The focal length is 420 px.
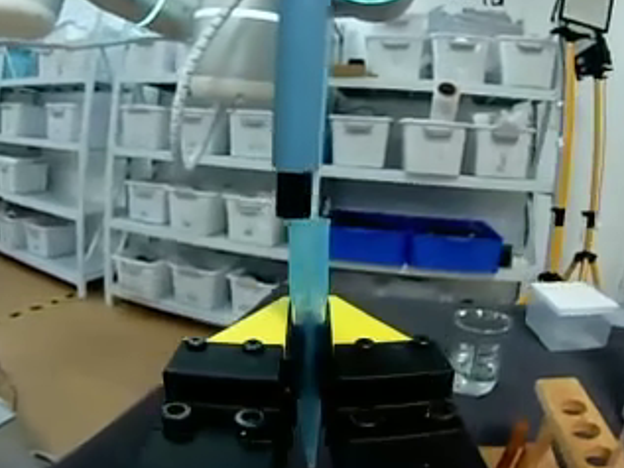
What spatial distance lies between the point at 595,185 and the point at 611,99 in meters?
0.723

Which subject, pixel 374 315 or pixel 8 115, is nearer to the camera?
pixel 374 315

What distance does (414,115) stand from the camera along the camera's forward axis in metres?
2.147

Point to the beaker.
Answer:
(477, 347)

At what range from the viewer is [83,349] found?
1.749m

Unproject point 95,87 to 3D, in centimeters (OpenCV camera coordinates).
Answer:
(-139.4, -87.7, 227.2)

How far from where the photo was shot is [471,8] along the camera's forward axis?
2.055 metres

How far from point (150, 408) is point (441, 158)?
5.239ft

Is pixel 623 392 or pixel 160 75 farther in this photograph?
pixel 160 75

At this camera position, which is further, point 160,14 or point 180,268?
point 180,268

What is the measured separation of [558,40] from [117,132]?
2397 millimetres

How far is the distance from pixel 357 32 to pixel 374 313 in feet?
6.597

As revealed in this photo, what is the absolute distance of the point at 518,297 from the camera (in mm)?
2006

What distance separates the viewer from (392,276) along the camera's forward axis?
2.087m

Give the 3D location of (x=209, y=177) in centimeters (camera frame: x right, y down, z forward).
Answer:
(-63.7, -33.8, 251.5)

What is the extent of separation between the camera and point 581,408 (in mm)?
225

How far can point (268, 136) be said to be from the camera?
1962mm

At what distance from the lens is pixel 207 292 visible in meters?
2.152
